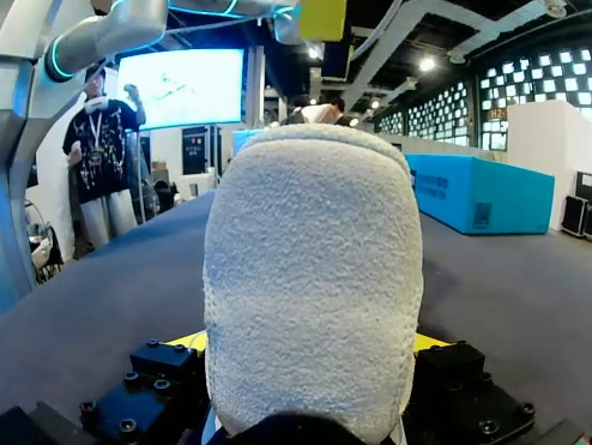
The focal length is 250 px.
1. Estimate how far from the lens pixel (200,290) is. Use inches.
9
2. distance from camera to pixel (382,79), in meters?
6.57
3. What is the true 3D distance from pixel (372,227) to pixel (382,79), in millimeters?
8306
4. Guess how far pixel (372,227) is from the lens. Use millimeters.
62
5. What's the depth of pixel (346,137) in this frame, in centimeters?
7
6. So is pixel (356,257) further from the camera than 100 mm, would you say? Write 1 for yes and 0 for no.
0
